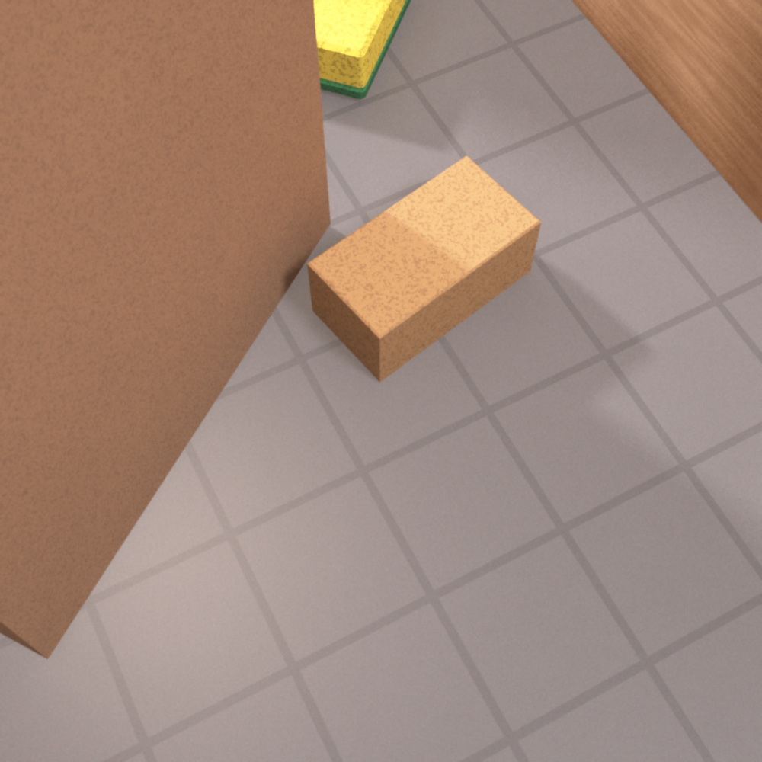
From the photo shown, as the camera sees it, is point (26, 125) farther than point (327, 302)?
No

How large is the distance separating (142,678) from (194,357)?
10.8 cm

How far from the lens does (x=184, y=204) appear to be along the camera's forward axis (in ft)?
0.984

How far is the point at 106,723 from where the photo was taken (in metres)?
0.335

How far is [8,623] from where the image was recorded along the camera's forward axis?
30.6 cm

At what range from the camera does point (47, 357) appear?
26.5cm

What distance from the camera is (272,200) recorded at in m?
0.359

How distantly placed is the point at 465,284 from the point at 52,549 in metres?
0.171

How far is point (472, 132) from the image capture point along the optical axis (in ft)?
1.481

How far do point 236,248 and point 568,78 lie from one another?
20.1 centimetres

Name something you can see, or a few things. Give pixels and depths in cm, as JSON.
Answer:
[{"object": "box", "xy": [422, 267], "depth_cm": 37.7}]

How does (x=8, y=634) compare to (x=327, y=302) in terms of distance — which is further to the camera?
(x=327, y=302)

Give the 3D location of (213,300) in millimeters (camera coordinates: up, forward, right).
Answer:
(27, 348, -56)

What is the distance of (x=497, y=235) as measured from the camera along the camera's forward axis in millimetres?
383

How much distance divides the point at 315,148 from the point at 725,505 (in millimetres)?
197

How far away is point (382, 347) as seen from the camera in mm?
370

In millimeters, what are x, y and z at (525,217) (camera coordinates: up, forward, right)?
(61, 387, 54)

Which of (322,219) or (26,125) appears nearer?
(26,125)
